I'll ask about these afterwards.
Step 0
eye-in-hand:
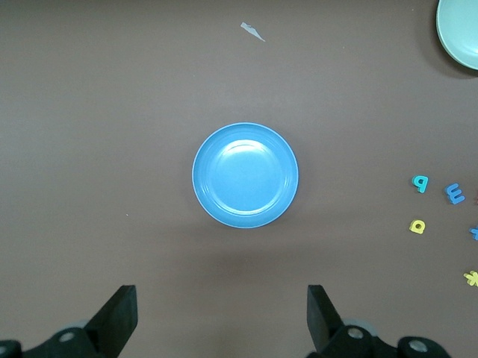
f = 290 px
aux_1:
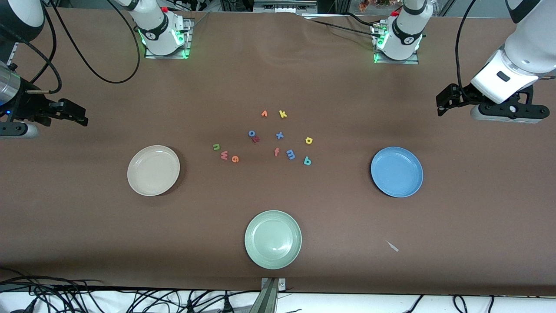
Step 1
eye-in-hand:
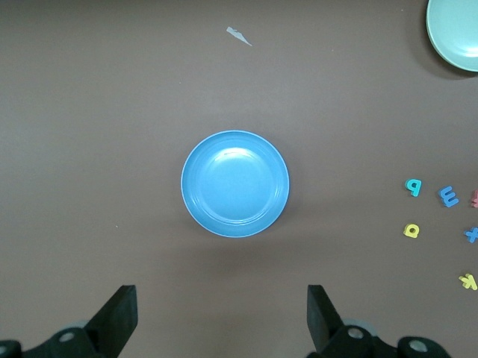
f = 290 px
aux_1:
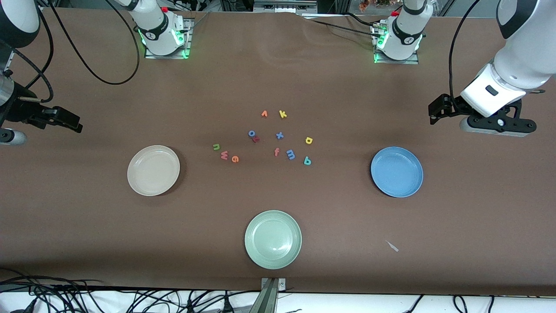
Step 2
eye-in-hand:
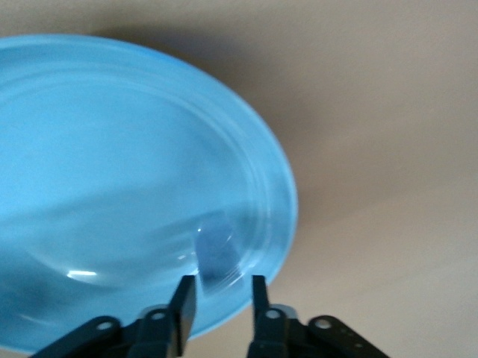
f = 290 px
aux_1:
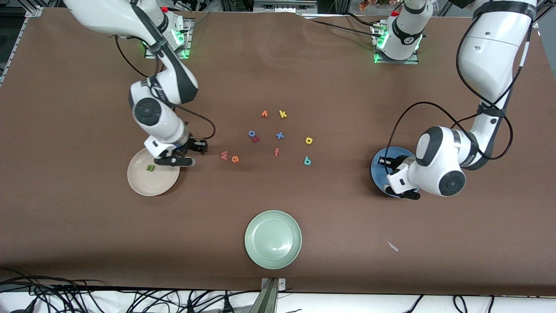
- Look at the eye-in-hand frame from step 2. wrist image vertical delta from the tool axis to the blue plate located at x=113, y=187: Up by 6 cm
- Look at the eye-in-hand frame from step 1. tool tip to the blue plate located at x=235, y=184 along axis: 39 cm
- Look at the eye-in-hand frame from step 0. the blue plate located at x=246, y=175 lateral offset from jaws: Right by 2 cm
